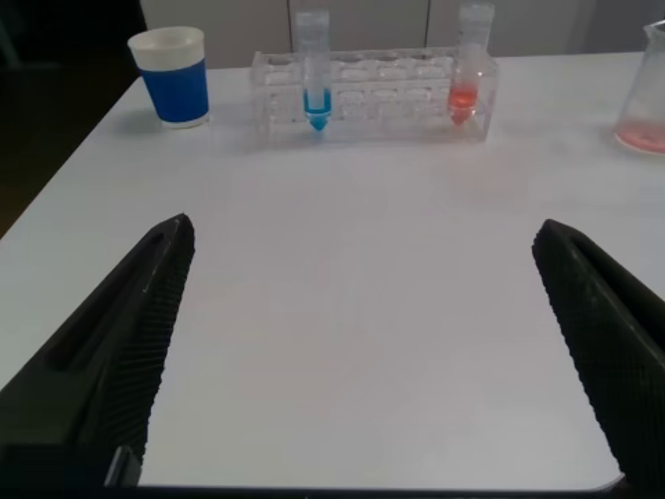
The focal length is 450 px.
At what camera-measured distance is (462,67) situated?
427 millimetres

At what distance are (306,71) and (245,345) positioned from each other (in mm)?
275

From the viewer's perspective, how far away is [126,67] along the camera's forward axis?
2.786 m

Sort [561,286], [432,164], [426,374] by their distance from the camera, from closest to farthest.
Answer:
[561,286]
[426,374]
[432,164]

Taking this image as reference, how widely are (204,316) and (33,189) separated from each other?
6.301ft

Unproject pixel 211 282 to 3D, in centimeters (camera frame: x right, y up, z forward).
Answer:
(-8.7, -2.3, 31.9)

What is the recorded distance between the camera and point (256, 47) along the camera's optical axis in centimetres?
125.5

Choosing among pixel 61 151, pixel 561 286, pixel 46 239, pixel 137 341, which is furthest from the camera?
pixel 61 151

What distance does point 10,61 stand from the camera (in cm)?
287.8

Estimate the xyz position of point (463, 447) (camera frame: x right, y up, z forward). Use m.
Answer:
(0.066, -0.100, 0.227)

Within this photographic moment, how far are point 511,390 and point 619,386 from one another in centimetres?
18.1

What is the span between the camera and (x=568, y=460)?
0.725ft

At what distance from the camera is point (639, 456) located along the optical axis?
0.256 feet

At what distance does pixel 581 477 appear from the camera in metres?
0.215

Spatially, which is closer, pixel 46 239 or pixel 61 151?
pixel 46 239

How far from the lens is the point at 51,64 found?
2.859 m

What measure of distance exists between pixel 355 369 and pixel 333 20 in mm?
1236

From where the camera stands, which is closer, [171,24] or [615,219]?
[615,219]

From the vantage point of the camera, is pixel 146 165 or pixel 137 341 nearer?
pixel 137 341

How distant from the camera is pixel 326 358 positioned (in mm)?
269

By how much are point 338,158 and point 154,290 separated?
1.201 ft

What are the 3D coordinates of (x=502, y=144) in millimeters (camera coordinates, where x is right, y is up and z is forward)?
(171, 106, 455)

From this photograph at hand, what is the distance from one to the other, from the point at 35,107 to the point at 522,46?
2480 millimetres
